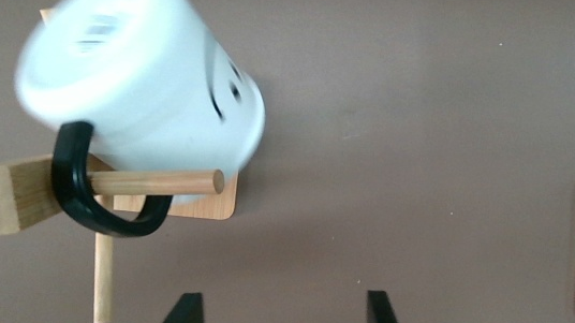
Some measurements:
Along the line the hand is pointing, how far ahead of the fingertips does the black handle @ [74, 192] lie?
That'd be 0.007 m.
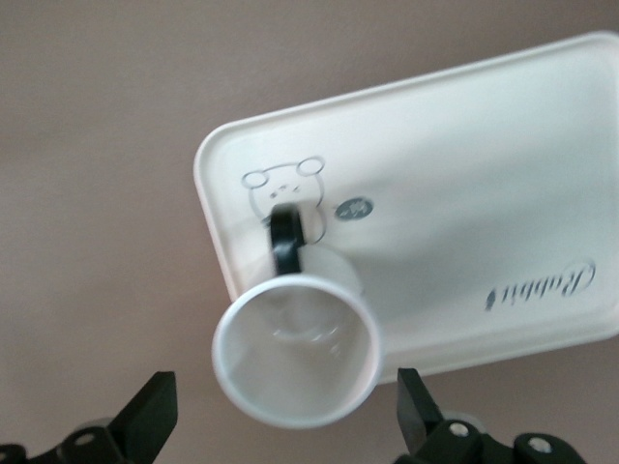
Along the line the hand is pointing, how far ahead of the fingertips does the black handle @ [286, 237] lie?
That'd be 0.050 m.
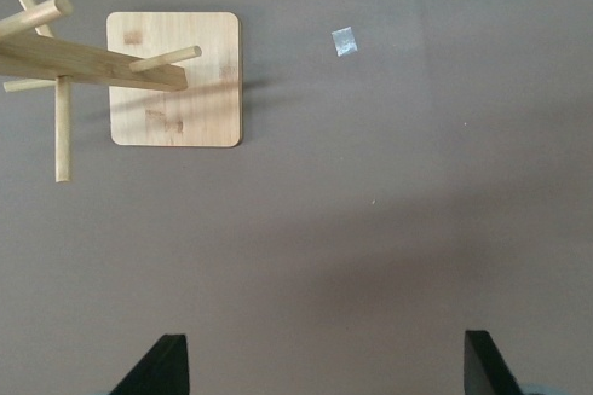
Along the line the hand is pointing, how far ahead of the fingertips does the wooden peg @ [55, 9] lie?
That'd be 0.083 m.
